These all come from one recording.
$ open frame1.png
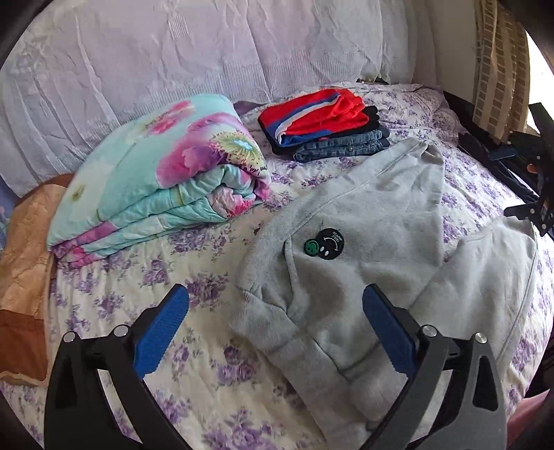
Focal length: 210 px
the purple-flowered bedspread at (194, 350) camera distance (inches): 8
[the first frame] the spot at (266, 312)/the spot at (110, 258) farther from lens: spot at (110, 258)
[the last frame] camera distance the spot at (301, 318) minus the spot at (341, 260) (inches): -2
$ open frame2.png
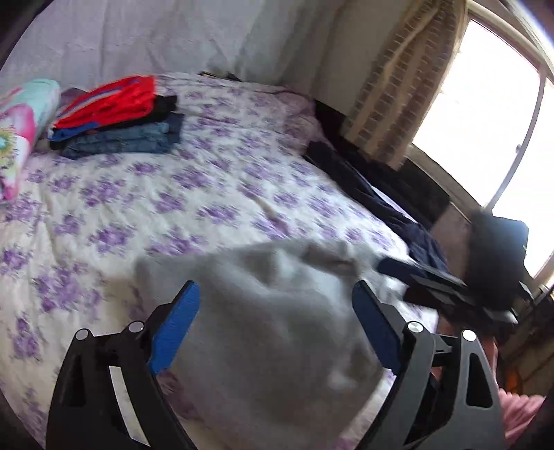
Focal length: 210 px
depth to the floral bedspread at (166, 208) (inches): 11
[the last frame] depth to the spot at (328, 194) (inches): 20
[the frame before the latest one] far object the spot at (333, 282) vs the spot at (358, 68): spot at (358, 68)
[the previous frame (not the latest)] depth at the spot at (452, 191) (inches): 14
